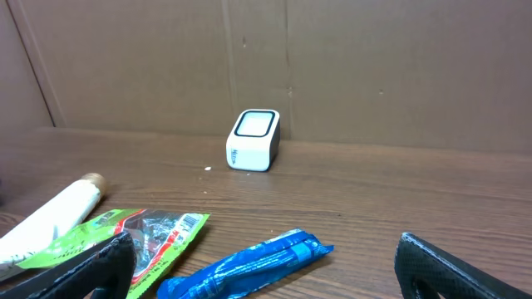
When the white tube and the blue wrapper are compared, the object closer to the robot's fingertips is the blue wrapper.
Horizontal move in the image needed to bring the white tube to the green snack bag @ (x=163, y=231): right.
